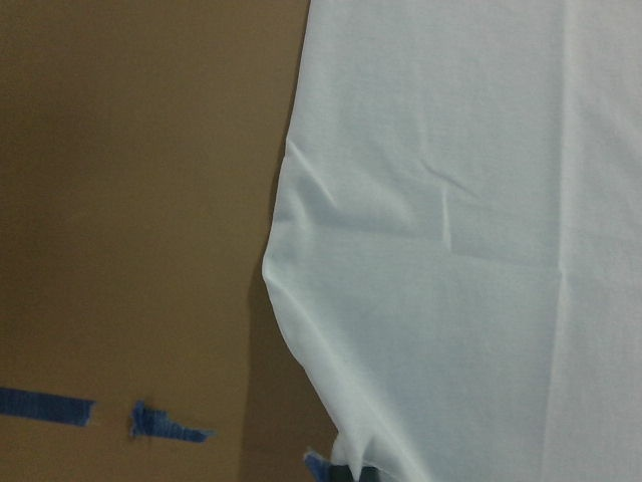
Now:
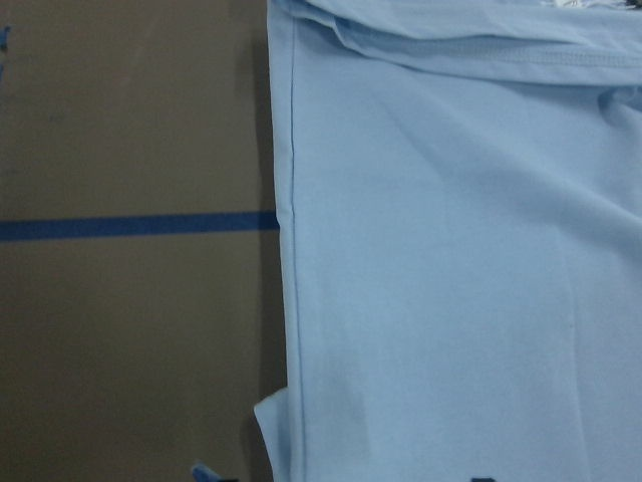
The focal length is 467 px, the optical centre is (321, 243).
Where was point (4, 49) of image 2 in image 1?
out of view
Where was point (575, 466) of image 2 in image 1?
out of view
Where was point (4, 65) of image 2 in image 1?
out of view
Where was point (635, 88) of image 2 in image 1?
out of view
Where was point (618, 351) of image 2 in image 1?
out of view
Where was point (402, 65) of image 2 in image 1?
out of view
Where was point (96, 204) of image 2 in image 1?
out of view
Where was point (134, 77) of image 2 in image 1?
out of view
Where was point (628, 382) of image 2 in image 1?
out of view
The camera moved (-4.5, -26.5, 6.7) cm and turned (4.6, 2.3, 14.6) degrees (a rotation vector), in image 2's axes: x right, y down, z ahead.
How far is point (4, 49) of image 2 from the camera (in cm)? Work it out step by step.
Match in image 1: out of view, so can't triangulate
Depth ≈ 24.1 cm
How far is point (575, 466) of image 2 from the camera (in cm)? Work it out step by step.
Match in image 1: out of view, so can't triangulate
Depth ≈ 21.0 cm
